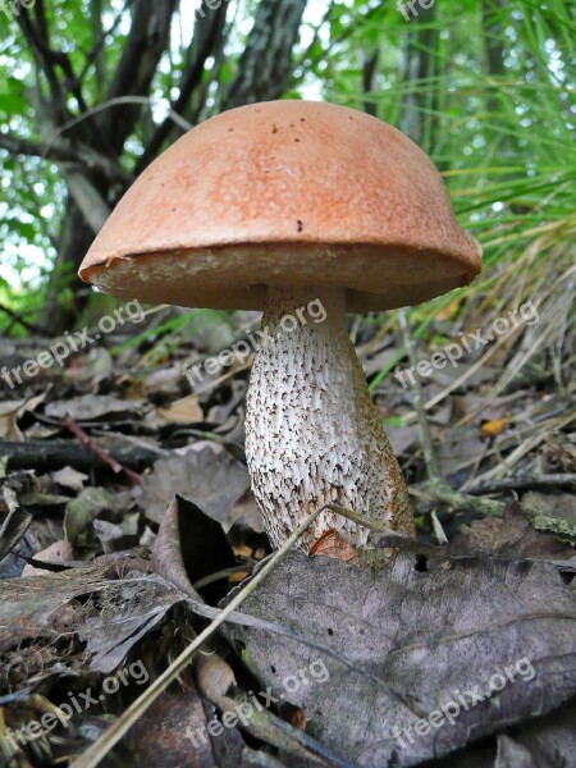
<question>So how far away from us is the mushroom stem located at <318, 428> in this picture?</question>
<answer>Roughly 24.6 centimetres.</answer>
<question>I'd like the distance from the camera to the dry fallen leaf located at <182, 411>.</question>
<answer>Roughly 38.5 centimetres.</answer>
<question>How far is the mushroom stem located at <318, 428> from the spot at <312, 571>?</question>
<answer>Roughly 4.7 centimetres.</answer>
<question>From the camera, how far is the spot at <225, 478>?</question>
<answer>Roughly 30.6 centimetres.</answer>
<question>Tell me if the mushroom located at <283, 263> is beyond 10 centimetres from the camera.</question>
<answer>Yep.</answer>
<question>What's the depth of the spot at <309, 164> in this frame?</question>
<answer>Roughly 20.7 centimetres.</answer>
